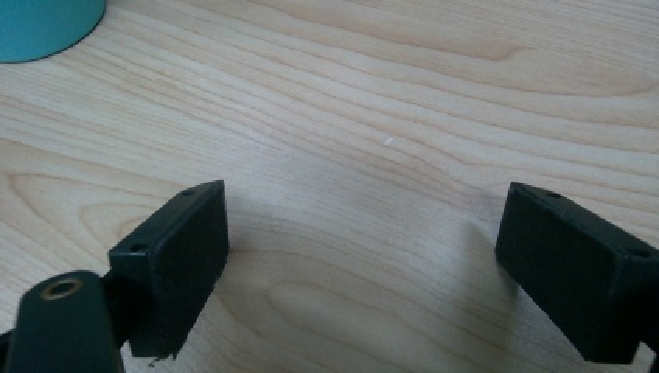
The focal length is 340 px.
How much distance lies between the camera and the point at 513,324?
9.2 centimetres

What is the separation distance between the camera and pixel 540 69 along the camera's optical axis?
0.450 feet

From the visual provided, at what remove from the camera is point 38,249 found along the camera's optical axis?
10.2 cm

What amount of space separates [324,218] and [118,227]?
0.064m

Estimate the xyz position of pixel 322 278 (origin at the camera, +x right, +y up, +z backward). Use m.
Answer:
(-0.002, -0.027, -0.098)

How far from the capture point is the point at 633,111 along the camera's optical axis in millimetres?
127

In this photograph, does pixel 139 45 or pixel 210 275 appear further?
pixel 139 45

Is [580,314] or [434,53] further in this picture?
[434,53]

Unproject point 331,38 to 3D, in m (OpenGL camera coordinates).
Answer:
(0.001, 0.064, -0.146)

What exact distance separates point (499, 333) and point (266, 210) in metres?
0.076

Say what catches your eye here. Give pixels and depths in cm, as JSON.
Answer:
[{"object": "teal round cup", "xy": [42, 27], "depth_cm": 13.4}]

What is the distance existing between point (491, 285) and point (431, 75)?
8.3 centimetres

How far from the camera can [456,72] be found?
0.136 m

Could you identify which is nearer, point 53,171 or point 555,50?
point 53,171

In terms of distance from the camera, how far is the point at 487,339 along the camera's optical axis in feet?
0.297

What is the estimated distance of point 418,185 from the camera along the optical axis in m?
0.112

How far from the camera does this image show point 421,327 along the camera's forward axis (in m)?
0.092

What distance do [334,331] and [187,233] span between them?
48 mm
